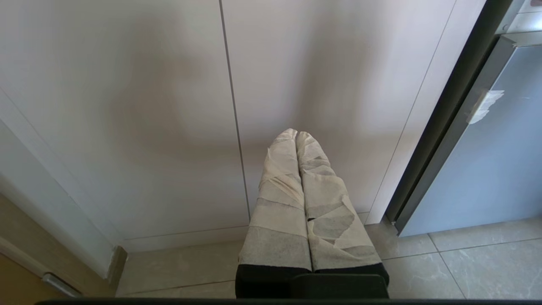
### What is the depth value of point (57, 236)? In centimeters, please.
65.2 cm

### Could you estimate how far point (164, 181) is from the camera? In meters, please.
0.743 m

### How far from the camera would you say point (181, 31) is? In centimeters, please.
48.8 cm

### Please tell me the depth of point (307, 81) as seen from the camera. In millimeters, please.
599 mm

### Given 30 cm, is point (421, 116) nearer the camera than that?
Nope

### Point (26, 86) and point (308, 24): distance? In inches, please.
20.5 in

